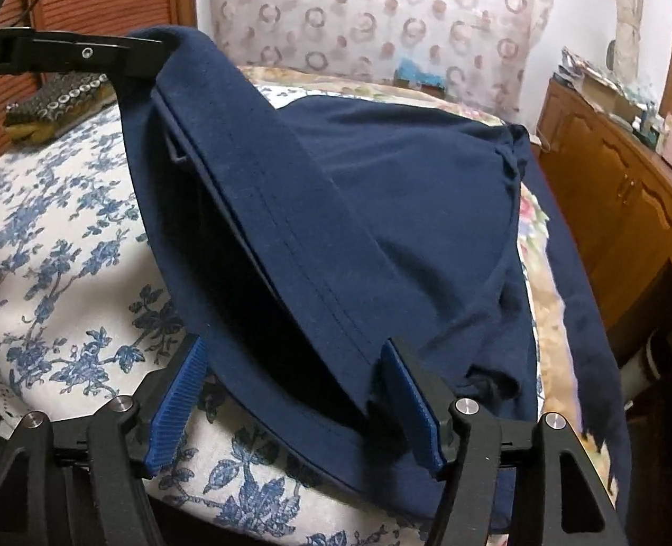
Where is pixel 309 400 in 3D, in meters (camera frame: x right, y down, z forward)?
(-0.009, 0.050, 0.119)

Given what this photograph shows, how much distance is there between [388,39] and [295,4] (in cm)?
65.3

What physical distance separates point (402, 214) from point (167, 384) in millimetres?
160

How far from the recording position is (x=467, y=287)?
15.7cm

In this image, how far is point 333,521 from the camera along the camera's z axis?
0.336 feet

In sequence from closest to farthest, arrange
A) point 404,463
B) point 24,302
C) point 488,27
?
1. point 404,463
2. point 24,302
3. point 488,27

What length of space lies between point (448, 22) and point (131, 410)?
225.8 cm

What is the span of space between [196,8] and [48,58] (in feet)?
8.334

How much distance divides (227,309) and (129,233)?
0.135 metres

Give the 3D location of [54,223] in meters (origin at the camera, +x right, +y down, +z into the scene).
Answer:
(-0.236, -0.039, 0.198)

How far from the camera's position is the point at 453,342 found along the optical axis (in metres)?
0.139

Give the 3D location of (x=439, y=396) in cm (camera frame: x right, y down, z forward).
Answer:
(2.9, 3.4, 8.2)

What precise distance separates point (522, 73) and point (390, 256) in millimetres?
2228

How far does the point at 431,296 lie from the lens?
0.511 feet

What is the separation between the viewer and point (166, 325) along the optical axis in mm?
156

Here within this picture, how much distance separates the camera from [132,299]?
16.2cm

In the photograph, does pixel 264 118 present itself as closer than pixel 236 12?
Yes

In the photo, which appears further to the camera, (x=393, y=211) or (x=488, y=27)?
(x=488, y=27)

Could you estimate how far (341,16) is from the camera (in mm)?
1605

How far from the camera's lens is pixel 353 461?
0.109 m

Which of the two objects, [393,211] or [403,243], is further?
[393,211]

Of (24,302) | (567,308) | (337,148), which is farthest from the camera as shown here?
(567,308)

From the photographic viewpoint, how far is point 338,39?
172.9 cm
